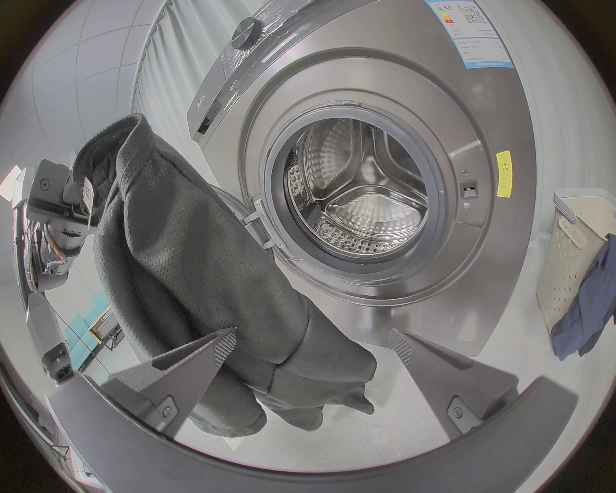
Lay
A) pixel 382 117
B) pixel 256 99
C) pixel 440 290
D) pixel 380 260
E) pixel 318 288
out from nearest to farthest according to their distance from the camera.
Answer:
pixel 382 117, pixel 256 99, pixel 440 290, pixel 380 260, pixel 318 288

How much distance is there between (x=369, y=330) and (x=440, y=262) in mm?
305

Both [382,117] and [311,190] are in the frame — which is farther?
[311,190]

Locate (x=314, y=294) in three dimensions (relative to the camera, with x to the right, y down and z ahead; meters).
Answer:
(0.016, 0.139, 0.468)

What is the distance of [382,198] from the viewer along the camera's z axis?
504 mm

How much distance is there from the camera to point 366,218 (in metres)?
0.56

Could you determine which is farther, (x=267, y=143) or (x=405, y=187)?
(x=405, y=187)

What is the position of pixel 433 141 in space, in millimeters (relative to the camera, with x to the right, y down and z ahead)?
(149, -126, 149)

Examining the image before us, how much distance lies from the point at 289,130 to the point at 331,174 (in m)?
0.35

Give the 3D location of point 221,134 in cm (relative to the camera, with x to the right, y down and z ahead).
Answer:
(-18.9, -24.2, 29.3)

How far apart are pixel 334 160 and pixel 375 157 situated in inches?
5.41

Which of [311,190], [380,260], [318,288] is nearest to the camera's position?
[380,260]

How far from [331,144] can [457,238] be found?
1.494 feet

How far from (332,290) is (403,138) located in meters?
0.35

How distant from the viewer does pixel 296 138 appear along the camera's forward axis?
0.25 meters

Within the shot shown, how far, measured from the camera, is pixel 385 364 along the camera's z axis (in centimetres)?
41.5

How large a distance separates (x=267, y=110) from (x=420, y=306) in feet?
1.52

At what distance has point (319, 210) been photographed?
640 mm

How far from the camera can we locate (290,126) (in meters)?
0.22

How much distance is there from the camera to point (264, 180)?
32.1 centimetres

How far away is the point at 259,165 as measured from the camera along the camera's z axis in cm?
31.3

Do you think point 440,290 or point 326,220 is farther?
point 326,220

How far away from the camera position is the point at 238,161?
32.1cm
